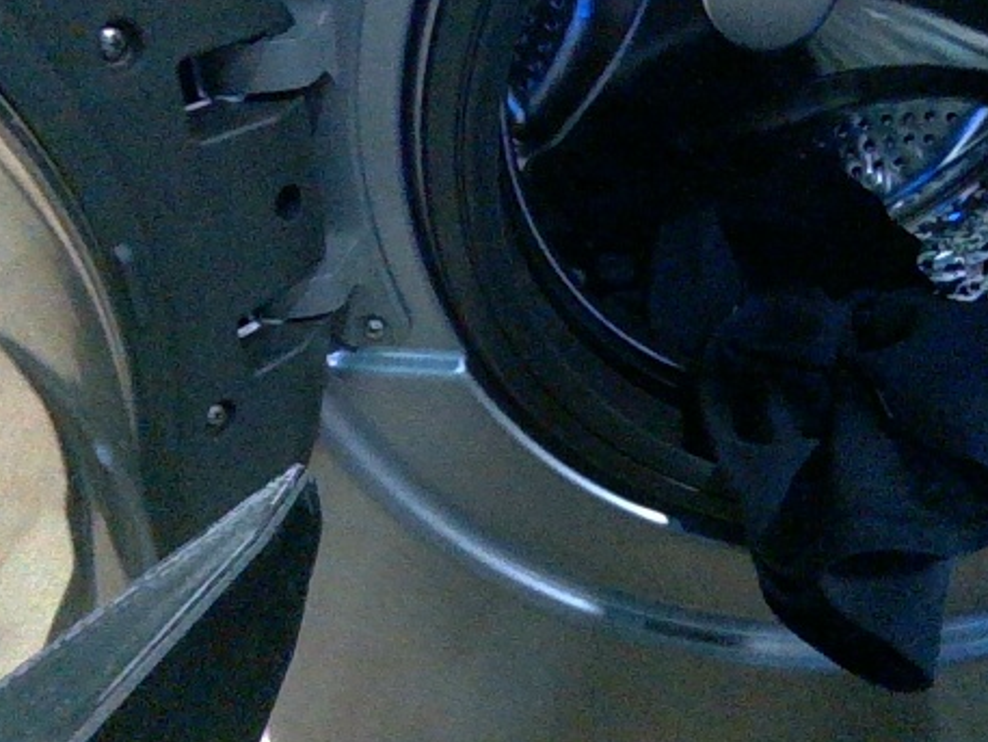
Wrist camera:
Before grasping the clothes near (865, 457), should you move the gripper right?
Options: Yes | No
Yes

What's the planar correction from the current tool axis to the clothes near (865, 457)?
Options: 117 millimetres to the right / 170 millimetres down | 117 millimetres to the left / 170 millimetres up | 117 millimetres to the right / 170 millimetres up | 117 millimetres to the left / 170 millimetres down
117 millimetres to the right / 170 millimetres down

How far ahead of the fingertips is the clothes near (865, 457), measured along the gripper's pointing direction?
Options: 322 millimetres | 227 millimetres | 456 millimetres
227 millimetres

